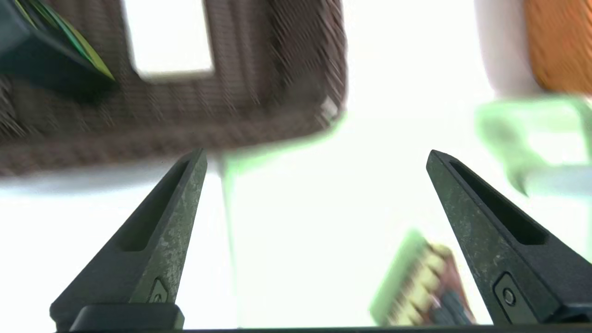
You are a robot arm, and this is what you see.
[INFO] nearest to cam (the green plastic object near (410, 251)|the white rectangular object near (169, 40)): the white rectangular object
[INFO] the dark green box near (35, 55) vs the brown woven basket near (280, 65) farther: the brown woven basket
